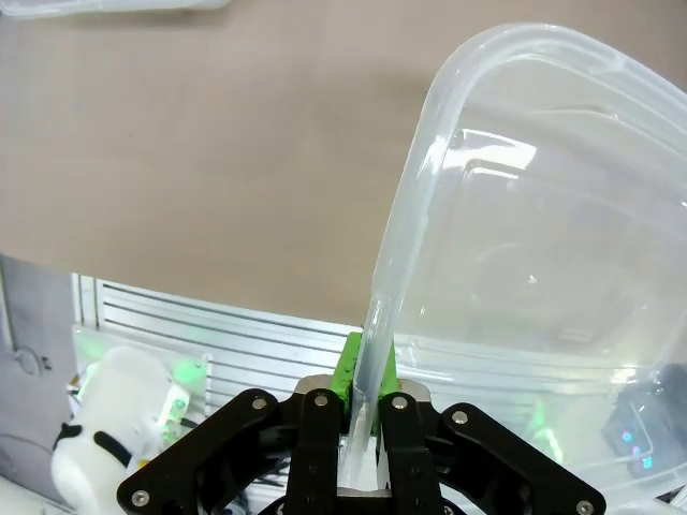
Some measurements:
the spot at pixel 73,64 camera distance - 27 centimeters
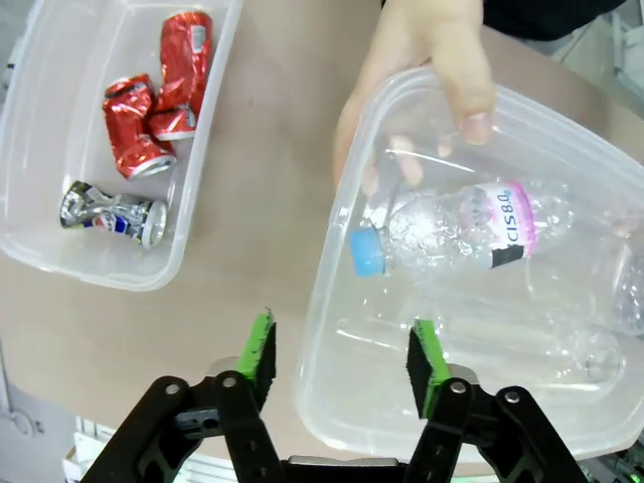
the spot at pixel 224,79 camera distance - 34 centimeters
